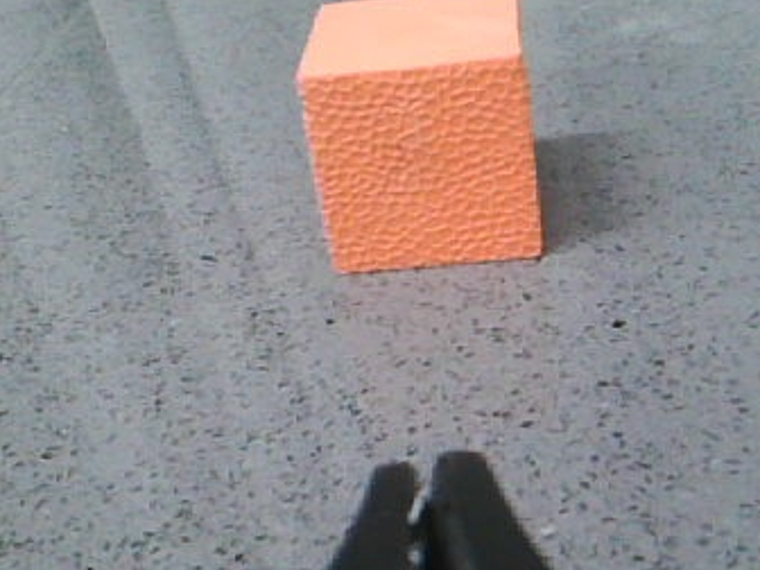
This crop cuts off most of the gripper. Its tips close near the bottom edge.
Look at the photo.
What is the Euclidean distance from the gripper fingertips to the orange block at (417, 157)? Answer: roughly 18.5 cm
